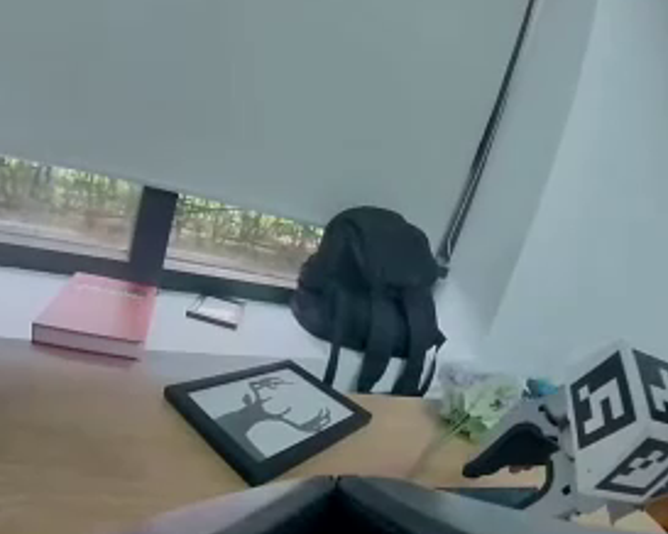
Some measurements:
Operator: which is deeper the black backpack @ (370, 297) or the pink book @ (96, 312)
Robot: black backpack
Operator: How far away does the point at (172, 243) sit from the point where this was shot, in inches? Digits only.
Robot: 34.2
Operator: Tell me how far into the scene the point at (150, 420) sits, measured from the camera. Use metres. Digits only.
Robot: 0.316
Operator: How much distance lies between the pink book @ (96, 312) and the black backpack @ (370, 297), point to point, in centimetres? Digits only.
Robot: 56.1
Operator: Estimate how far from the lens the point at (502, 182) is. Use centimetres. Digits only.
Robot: 111.3
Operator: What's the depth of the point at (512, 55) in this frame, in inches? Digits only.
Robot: 43.0
